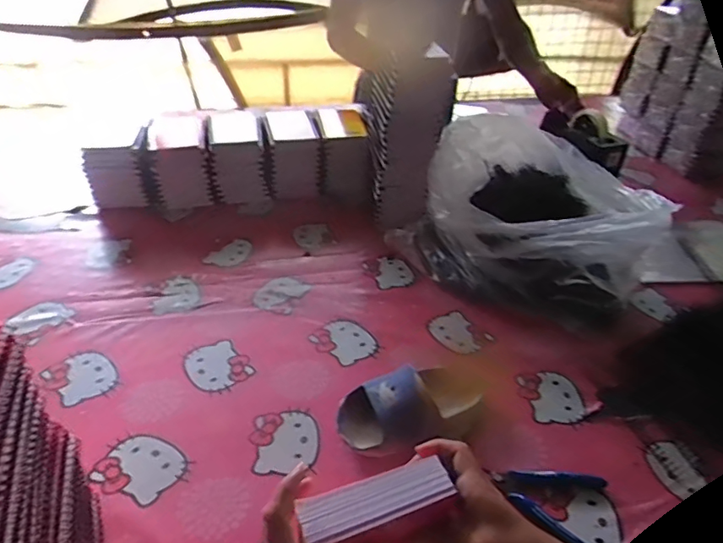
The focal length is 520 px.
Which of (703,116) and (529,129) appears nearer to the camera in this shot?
(529,129)

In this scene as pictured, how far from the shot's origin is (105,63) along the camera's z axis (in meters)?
1.799

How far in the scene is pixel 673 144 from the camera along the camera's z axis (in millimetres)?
1119

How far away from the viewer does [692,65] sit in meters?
0.998

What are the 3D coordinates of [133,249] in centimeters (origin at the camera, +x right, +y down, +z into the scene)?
(-36.6, -3.5, 83.6)

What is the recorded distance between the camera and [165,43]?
5.777 feet

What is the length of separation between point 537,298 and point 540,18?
179.4cm

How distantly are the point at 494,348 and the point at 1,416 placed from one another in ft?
1.793

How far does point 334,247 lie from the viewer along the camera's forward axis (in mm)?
863

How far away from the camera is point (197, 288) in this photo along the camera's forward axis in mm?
757

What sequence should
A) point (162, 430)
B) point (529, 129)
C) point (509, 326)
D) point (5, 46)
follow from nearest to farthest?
point (162, 430)
point (509, 326)
point (529, 129)
point (5, 46)

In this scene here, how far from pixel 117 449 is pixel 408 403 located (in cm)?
30.9

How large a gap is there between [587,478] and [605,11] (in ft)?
6.164

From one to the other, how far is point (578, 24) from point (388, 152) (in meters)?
1.595

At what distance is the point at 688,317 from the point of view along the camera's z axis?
726 mm

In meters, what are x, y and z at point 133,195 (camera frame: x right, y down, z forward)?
(-0.401, -0.133, 0.916)

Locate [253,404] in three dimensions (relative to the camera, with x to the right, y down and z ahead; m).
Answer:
(-0.125, 0.154, 0.604)

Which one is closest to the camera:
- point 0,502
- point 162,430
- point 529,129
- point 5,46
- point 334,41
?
point 0,502

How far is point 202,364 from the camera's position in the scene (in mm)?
647

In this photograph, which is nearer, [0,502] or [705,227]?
[0,502]

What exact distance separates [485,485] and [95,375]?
18.28 inches

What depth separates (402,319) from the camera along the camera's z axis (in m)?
0.740

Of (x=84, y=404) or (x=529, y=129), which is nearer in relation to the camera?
(x=84, y=404)
